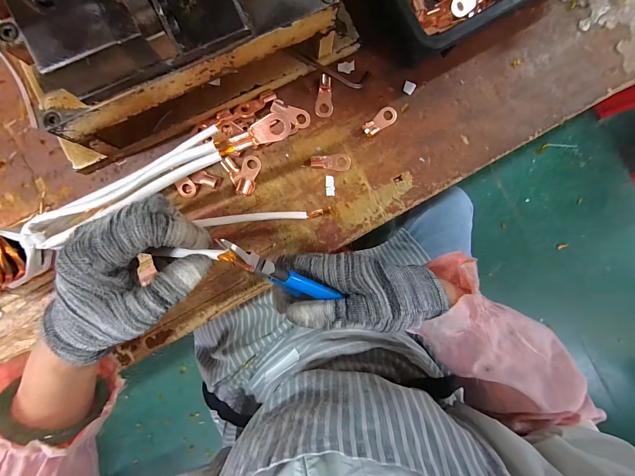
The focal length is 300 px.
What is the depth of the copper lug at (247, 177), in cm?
31.0
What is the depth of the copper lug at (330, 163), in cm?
31.7
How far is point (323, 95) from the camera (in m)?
0.31
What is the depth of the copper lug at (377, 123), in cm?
32.0
